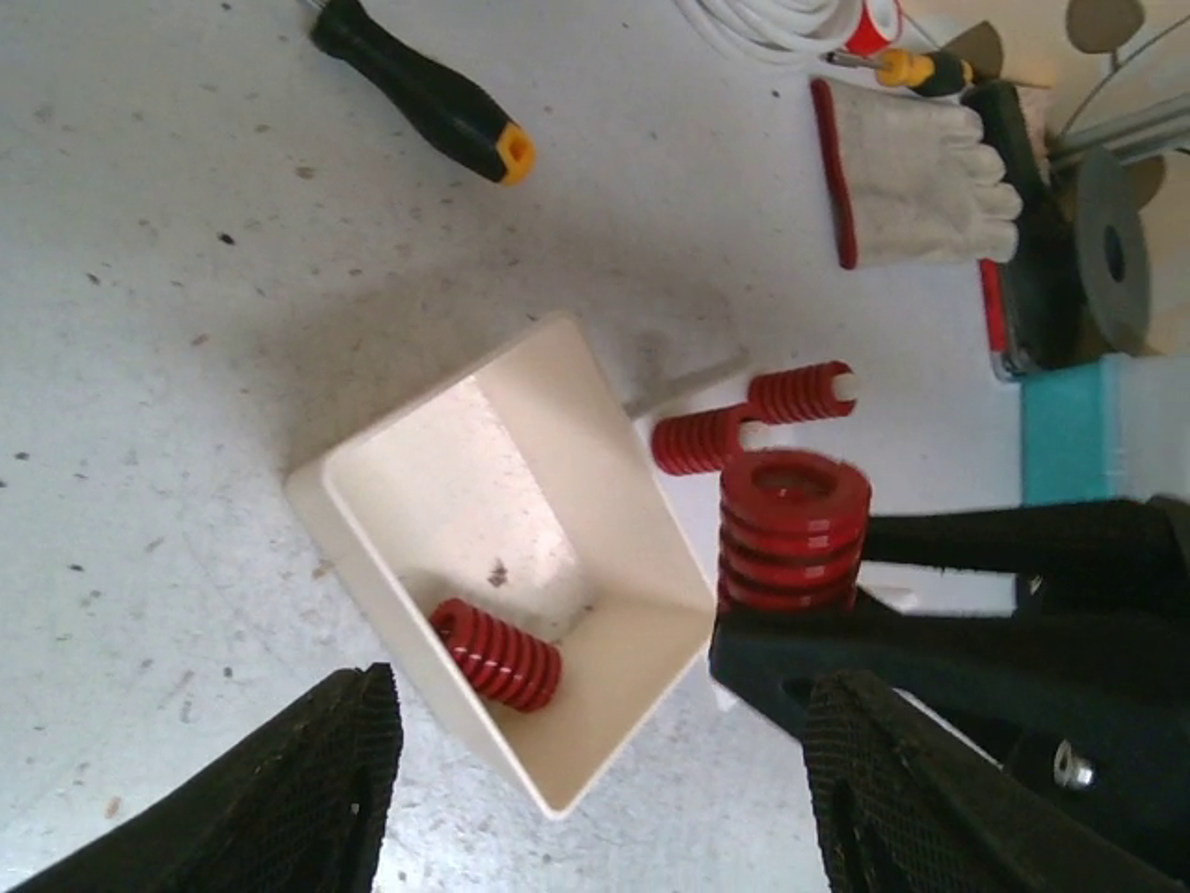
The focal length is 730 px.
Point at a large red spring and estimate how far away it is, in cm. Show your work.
Pixel: (811, 391)
Endpoints: (798, 369), (806, 418)
Apparent size = sqrt((806 - 798)^2 + (418 - 369)^2) = 50 px
Physical size ≈ 2.7 cm
Depth = focal length * physical size / apparent size = 730 * 2.7 / 50 = 39.4 cm
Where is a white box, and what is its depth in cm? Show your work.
Pixel: (506, 493)
Endpoints: (425, 397), (631, 735)
Apparent size = sqrt((631 - 425)^2 + (735 - 397)^2) = 396 px
Physical size ≈ 15.6 cm
Depth = focal length * physical size / apparent size = 730 * 15.6 / 396 = 28.8 cm
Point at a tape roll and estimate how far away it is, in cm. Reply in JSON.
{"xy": [861, 45], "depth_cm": 51.3}
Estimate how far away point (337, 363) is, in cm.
27.7
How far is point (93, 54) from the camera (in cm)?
23.5
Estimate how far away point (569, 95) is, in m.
0.361
